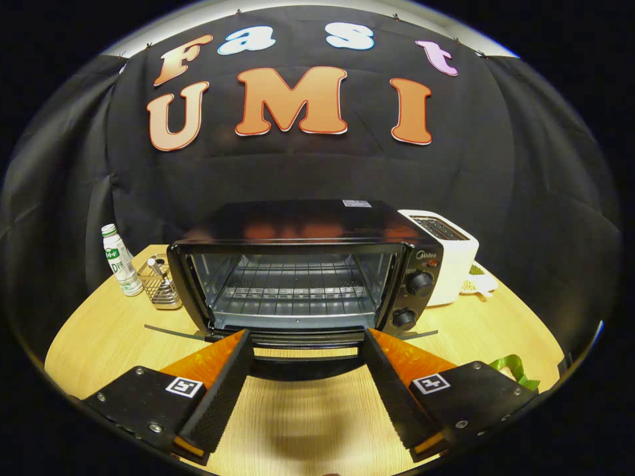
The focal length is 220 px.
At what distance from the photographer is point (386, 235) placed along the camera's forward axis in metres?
0.237

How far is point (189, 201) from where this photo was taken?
69.4cm

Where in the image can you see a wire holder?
(161,284)

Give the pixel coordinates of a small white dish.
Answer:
[480,284]

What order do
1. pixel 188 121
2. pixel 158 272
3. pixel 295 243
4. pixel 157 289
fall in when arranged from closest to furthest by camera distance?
pixel 295 243 < pixel 158 272 < pixel 157 289 < pixel 188 121

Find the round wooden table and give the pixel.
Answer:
(93, 330)

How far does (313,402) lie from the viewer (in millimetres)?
186

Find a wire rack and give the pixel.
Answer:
[292, 281]

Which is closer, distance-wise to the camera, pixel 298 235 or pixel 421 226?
pixel 298 235

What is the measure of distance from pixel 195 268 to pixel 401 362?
9.59 inches

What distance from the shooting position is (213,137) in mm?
586

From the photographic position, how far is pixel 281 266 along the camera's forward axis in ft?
1.404

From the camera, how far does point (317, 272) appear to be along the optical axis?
41.3cm

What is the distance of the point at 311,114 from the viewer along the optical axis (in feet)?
1.839

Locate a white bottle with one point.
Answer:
[120, 259]

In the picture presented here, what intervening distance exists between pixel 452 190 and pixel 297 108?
62.4 centimetres

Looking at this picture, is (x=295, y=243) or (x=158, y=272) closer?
(x=295, y=243)

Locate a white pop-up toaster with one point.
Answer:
(450, 251)

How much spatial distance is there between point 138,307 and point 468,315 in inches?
26.67

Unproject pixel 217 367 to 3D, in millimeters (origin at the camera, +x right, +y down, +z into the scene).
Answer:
(-52, 78, 86)

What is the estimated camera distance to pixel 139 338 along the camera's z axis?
238mm

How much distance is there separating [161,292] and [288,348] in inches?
11.09

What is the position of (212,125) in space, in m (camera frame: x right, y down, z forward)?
(-0.337, -0.435, 0.564)
